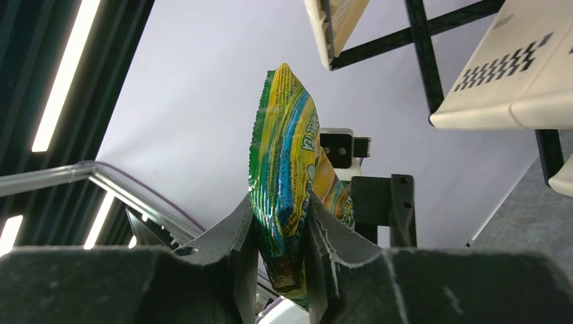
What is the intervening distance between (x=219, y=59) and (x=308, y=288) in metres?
0.697

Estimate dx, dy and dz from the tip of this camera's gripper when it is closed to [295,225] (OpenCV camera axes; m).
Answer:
(0.005, 0.006, -0.045)

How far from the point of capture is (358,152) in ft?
1.069

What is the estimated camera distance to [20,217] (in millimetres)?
2074

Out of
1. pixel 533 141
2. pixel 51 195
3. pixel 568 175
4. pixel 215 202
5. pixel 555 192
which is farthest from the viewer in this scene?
pixel 51 195

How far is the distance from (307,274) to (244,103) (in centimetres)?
65.0

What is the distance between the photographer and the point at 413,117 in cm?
65.3

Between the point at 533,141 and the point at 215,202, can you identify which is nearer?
the point at 533,141

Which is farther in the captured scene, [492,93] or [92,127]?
[92,127]

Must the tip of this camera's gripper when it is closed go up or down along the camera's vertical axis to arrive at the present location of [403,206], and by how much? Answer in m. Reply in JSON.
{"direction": "down", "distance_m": 0.021}

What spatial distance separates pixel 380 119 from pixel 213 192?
46.1 centimetres

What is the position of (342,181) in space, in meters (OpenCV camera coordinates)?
(0.065, 0.020, 0.328)

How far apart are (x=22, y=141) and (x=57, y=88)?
1.185 feet

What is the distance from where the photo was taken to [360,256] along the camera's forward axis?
7.0 centimetres

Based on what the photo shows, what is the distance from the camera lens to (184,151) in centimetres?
77.9

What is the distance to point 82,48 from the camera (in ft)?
5.844

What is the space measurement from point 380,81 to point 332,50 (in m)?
0.281

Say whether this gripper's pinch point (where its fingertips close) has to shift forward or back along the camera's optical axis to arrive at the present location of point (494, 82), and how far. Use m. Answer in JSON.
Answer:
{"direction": "forward", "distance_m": 0.168}

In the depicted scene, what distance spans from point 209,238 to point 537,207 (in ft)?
1.957

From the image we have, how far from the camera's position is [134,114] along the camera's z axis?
79.2 cm

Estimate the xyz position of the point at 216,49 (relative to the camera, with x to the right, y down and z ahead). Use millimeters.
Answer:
(-168, -279, 715)

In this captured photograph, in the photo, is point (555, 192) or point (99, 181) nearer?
point (555, 192)

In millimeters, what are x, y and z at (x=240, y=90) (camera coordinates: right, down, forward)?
(-109, -180, 720)

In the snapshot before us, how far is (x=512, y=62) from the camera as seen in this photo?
0.998ft

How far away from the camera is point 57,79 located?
1.705 metres

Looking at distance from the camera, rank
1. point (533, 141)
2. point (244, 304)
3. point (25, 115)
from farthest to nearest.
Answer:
point (25, 115), point (533, 141), point (244, 304)

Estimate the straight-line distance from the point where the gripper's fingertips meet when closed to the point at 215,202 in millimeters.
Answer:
668
